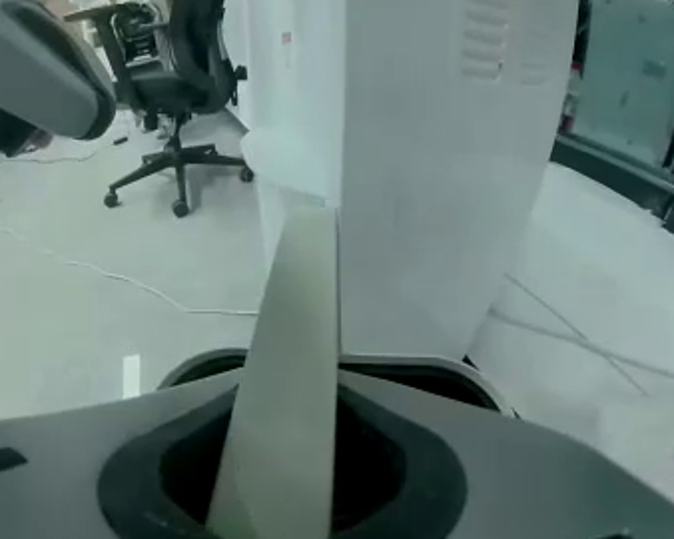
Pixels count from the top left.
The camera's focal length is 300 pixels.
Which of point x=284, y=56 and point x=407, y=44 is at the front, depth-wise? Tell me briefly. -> That's point x=407, y=44.
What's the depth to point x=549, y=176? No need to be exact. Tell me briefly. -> It's 21 inches away.
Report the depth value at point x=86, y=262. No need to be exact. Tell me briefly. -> Estimated at 31 inches.
